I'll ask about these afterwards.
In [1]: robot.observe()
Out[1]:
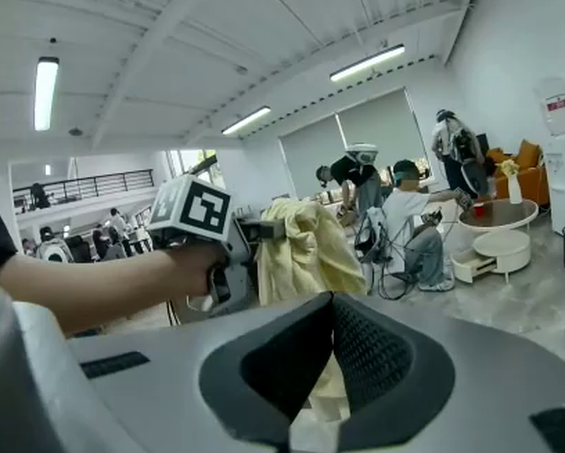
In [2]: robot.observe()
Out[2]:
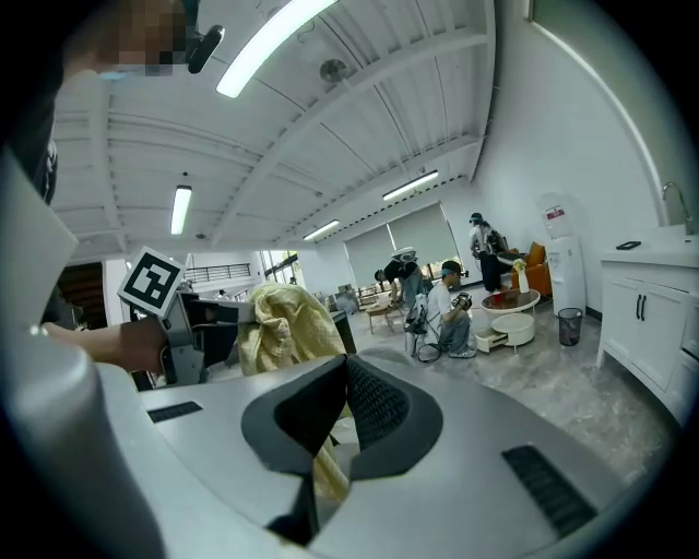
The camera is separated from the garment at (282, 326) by 0.19 m.
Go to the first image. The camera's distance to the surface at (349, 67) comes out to 2.28 m.
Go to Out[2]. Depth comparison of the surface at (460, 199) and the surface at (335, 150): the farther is the surface at (460, 199).
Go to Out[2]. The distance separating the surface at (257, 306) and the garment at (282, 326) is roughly 0.04 m.
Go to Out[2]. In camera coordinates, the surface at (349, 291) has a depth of 5.04 m.
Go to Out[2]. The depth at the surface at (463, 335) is 1.35 m.
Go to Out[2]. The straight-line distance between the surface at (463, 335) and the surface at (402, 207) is 3.84 m.
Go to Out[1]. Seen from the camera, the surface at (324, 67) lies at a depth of 2.73 m.
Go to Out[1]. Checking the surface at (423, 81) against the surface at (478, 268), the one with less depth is the surface at (478, 268).
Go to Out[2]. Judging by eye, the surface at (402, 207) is 4.24 m from the camera.
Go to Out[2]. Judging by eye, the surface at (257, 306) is 0.20 m from the camera.
